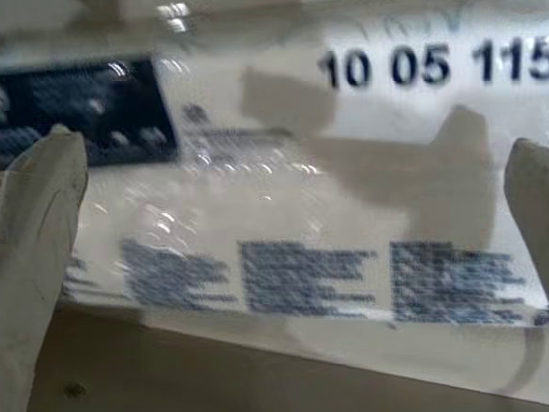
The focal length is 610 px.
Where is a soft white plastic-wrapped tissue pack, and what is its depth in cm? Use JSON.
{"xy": [301, 132], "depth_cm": 18.2}
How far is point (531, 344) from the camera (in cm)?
22.6
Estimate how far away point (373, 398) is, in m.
0.23
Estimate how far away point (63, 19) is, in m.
0.23
